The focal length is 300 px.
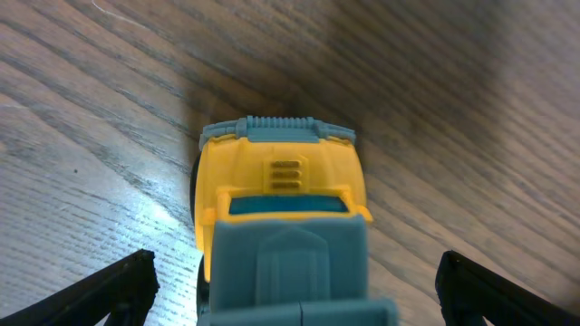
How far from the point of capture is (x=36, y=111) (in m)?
0.117

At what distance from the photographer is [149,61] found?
0.389 feet

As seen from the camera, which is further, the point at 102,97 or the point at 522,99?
the point at 522,99

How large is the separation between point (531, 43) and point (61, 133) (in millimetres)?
215

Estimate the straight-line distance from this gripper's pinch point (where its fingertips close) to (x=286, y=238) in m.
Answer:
0.028

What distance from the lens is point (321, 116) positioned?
133mm

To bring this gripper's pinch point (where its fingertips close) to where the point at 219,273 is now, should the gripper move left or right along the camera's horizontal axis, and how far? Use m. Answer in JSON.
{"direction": "left", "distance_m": 0.017}

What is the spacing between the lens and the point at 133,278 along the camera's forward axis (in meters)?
0.083

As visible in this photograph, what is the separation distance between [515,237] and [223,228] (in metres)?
0.168

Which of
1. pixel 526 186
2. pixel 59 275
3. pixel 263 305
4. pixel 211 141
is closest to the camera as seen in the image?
pixel 263 305

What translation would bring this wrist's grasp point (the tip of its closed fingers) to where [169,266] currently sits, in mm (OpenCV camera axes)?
(-57, 15, 42)

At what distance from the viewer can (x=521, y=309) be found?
61 mm

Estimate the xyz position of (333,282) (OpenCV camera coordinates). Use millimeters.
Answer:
(10, 29, 72)

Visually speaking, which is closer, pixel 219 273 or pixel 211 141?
pixel 219 273

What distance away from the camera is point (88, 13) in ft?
0.368

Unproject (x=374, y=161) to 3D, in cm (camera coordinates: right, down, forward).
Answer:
(4.0, -0.1, 14.1)

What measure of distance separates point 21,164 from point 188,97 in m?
0.074

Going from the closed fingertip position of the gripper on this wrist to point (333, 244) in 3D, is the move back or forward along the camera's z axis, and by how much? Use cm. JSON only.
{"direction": "back", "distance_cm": 2.2}

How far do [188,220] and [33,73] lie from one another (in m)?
0.084

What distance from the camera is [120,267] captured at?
3.11 inches

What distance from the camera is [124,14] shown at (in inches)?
4.49

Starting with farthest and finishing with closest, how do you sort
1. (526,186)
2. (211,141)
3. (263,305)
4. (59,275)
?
1. (526,186)
2. (59,275)
3. (211,141)
4. (263,305)

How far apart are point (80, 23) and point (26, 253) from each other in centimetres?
10.1

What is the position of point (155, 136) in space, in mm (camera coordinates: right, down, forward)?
(-58, -12, 125)

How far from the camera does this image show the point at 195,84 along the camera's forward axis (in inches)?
4.83

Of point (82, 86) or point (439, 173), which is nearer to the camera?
point (82, 86)

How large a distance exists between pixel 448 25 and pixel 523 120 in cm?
6.3
